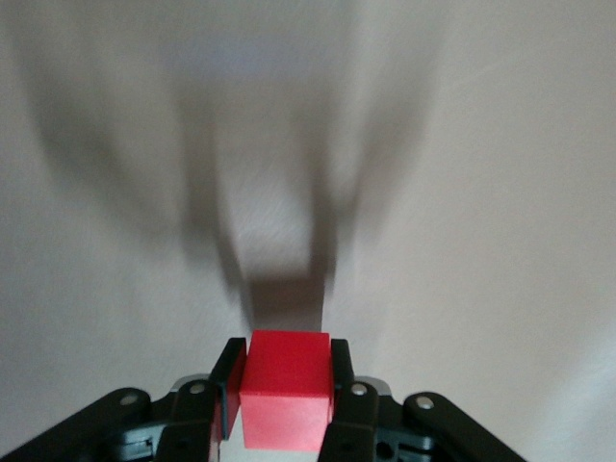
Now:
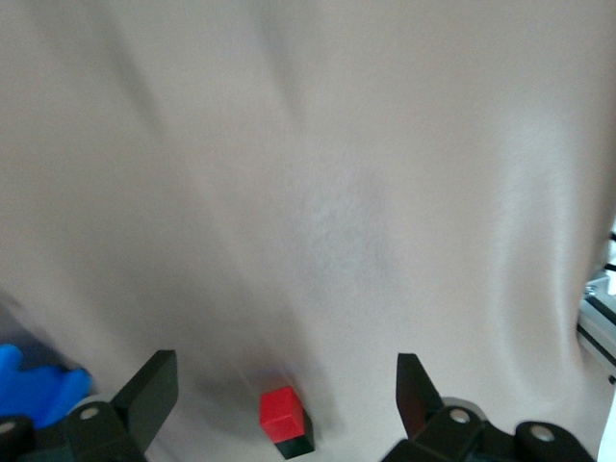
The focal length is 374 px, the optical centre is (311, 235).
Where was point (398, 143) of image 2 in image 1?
out of view
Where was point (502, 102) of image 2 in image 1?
out of view
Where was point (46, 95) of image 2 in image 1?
out of view
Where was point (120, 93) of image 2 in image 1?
out of view
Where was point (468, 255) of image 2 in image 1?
[603, 277]
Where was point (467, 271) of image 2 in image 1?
[582, 304]
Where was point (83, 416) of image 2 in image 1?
on the gripper
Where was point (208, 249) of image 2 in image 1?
[146, 65]
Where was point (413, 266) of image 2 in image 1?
[516, 264]
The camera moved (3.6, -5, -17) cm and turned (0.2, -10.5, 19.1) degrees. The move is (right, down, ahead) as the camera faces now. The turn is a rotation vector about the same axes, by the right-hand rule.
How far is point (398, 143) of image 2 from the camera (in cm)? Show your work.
Same point in image 1: out of view, so can't triangulate
Depth: about 27.0 cm
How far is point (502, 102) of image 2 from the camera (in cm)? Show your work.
Same point in image 1: out of view, so can't triangulate
Depth: about 26.1 cm
